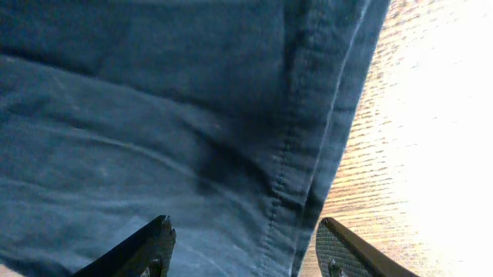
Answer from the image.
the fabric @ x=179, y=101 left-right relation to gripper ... left
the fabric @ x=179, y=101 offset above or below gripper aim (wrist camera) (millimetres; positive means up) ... 46
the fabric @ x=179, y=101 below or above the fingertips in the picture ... above
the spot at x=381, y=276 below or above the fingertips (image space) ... below
